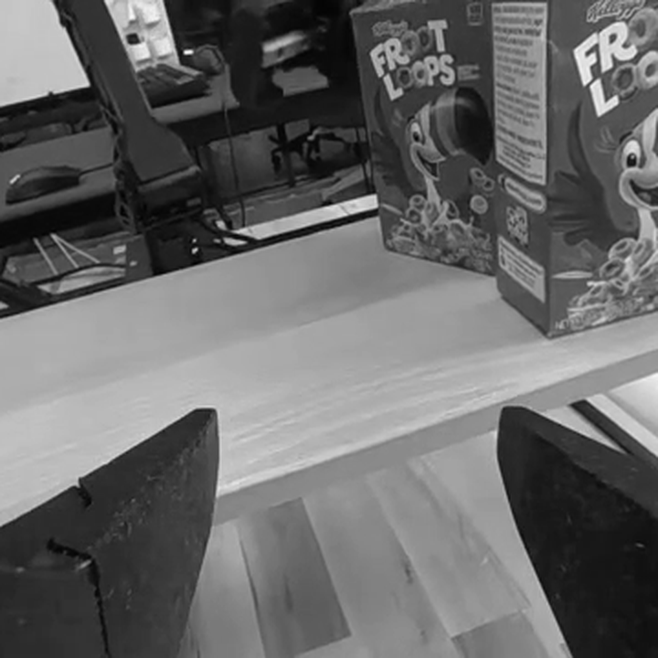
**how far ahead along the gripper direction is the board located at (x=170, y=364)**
144 millimetres

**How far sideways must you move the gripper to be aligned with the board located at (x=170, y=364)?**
73 millimetres left

